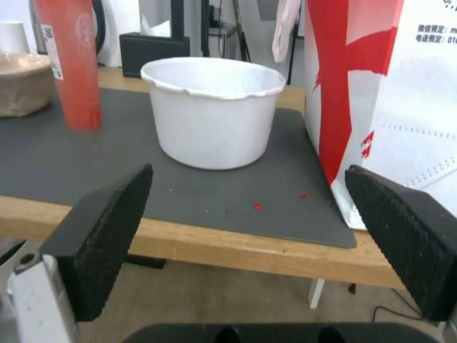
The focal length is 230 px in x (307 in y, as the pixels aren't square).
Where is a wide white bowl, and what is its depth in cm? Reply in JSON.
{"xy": [214, 112], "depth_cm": 29.0}
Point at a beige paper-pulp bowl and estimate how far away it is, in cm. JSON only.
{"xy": [21, 83], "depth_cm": 40.5}
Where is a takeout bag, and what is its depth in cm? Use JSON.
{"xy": [385, 95], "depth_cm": 20.4}
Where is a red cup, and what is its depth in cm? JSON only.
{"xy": [69, 61], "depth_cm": 36.5}
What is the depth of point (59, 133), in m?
0.399
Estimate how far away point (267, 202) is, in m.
0.291
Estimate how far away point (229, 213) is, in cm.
27.1
